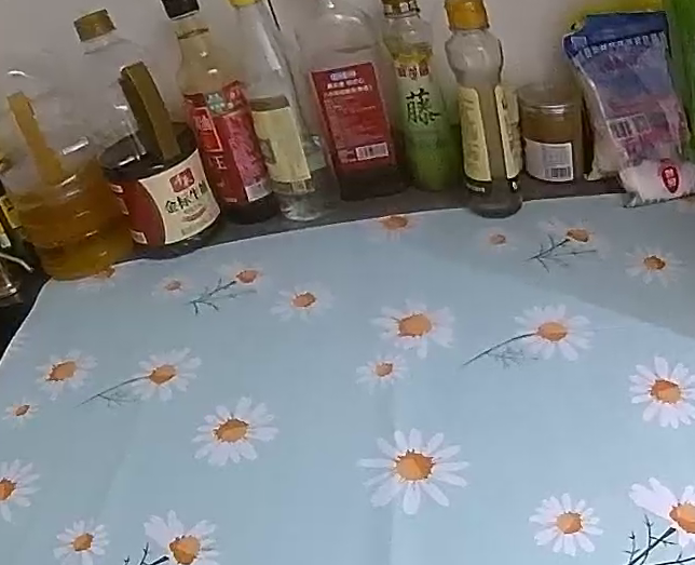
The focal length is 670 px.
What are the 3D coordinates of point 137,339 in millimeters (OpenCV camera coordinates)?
(-183, 49, 559)

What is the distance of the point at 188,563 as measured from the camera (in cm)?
36.0

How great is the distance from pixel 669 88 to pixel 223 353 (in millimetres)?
507

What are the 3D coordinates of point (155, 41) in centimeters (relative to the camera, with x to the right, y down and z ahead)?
(-18.1, -25.7, 64.2)

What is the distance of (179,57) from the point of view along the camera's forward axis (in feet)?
2.13

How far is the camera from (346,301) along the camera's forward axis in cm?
54.8

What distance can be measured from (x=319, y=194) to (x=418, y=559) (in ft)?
1.30

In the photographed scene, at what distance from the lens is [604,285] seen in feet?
1.67

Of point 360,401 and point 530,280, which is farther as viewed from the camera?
point 530,280

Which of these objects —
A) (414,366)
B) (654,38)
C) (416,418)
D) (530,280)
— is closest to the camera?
(416,418)

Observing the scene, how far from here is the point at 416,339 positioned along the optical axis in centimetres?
49.5

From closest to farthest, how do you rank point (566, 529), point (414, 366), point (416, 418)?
point (566, 529) < point (416, 418) < point (414, 366)

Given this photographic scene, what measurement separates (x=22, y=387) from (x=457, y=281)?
1.276 ft

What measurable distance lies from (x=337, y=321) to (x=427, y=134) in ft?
0.75

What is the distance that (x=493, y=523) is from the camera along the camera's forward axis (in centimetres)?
35.4

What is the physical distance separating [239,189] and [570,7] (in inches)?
15.63

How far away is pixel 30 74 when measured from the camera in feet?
1.88

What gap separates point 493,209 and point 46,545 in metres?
0.47

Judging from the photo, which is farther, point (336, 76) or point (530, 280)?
point (336, 76)

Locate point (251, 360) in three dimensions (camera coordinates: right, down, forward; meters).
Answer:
(-0.074, 0.060, 0.508)

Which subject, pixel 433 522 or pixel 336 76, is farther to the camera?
pixel 336 76

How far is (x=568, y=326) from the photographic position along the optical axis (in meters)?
0.48

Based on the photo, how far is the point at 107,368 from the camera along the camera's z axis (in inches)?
21.03
